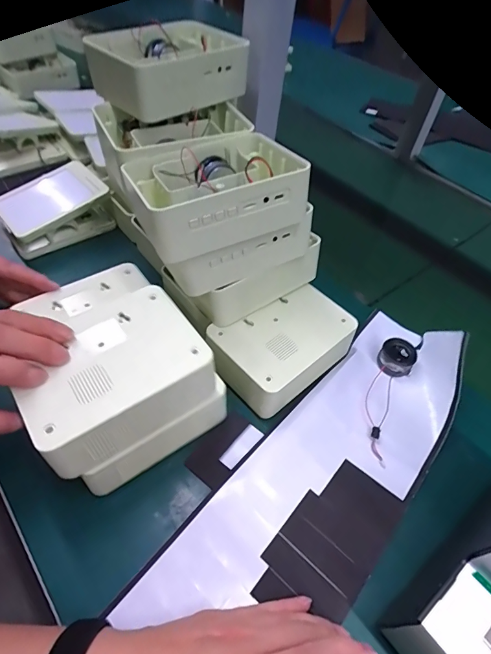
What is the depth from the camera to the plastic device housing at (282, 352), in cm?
42.7
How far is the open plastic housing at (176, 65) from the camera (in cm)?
41.1
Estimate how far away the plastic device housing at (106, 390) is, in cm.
32.1
